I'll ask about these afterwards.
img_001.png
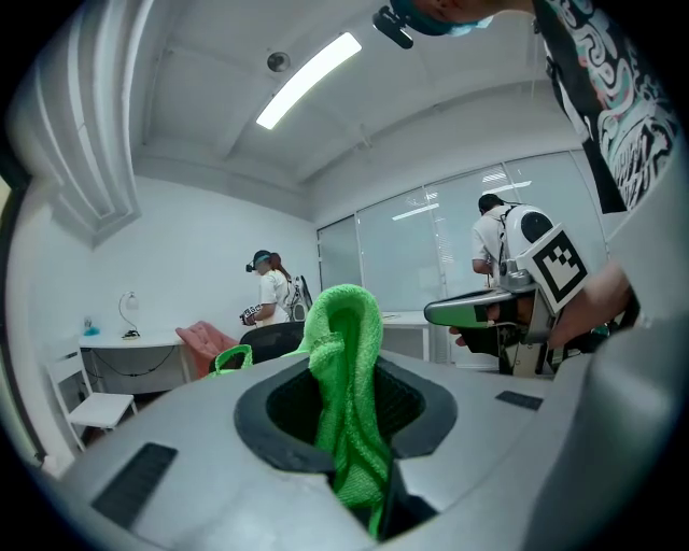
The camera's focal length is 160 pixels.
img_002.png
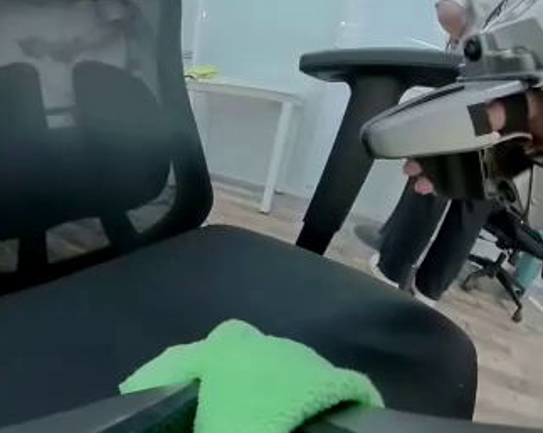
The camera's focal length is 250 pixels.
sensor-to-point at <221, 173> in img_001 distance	1931 mm.
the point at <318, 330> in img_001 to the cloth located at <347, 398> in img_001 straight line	51 mm.
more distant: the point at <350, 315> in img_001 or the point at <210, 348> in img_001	The point at <210, 348> in img_001.
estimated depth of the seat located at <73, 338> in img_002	175 mm.
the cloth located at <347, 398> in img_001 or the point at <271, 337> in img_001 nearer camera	The cloth located at <347, 398> in img_001.
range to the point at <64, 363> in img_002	148 mm.
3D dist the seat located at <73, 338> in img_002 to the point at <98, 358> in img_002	40 mm.
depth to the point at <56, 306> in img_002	208 mm.
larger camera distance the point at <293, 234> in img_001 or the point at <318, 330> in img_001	The point at <293, 234> in img_001.
